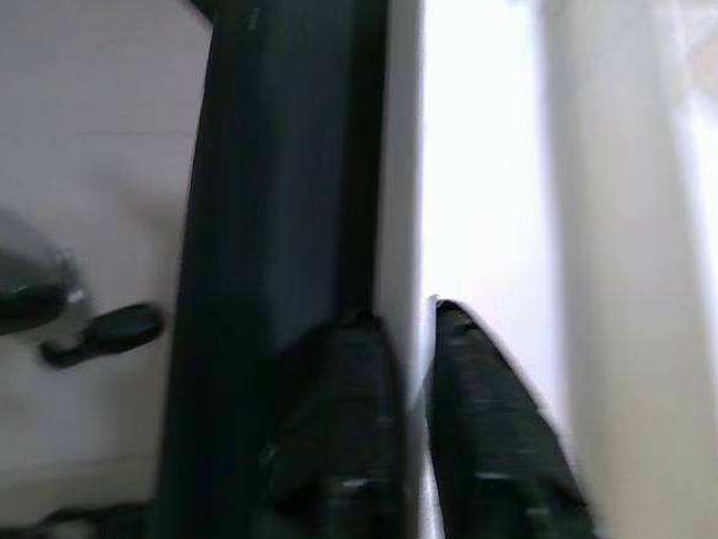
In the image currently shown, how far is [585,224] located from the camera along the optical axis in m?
0.18

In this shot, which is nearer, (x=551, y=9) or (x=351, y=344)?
(x=351, y=344)

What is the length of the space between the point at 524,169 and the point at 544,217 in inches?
0.76

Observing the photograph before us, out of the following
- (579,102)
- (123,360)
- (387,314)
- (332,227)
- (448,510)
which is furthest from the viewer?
(123,360)

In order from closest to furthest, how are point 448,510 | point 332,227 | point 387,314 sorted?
1. point 448,510
2. point 387,314
3. point 332,227

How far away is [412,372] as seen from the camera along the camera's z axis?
83mm

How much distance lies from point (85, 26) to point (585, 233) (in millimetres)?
1045

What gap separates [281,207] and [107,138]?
0.87 meters

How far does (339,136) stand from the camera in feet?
0.51

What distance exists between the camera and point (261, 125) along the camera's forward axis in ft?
0.49

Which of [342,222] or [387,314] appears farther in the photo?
[342,222]

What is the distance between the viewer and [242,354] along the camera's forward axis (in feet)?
0.43

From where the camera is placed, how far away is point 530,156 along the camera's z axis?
0.628 feet

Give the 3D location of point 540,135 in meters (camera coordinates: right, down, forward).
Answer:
(0.069, -0.051, 0.195)

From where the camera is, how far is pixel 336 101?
0.16 m

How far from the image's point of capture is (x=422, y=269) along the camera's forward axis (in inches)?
3.55

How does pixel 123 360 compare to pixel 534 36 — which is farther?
pixel 123 360

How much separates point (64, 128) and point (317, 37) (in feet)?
2.91

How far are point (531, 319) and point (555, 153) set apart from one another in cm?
6.8

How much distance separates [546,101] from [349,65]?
8.6cm

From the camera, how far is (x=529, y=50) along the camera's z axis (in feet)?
0.68

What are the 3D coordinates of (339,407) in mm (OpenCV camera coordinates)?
(-3, 19, 69)

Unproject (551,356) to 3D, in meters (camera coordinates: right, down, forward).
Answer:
(0.063, 0.029, 0.167)
